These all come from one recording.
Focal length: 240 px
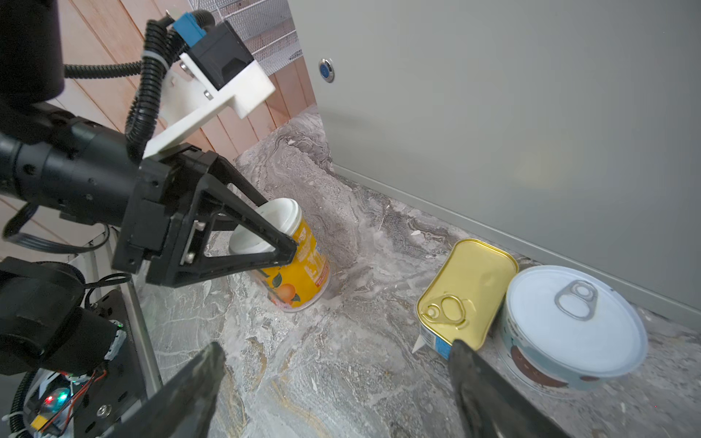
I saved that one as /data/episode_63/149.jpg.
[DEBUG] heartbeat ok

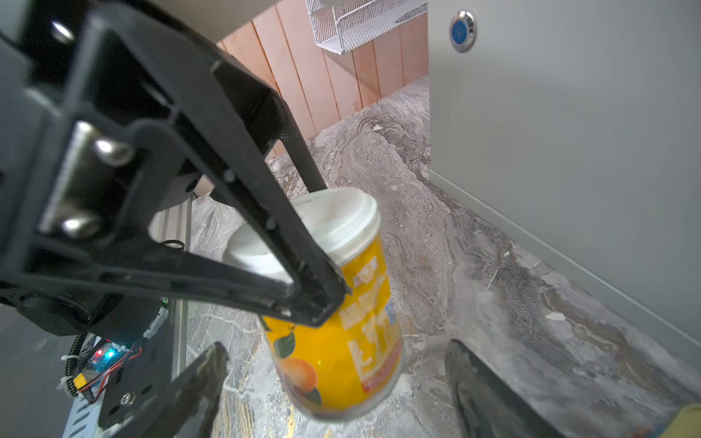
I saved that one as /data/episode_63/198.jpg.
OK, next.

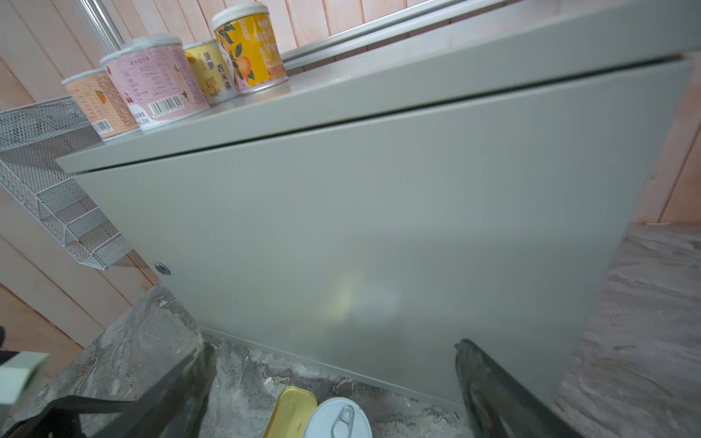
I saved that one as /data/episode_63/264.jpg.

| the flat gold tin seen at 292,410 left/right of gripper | left |
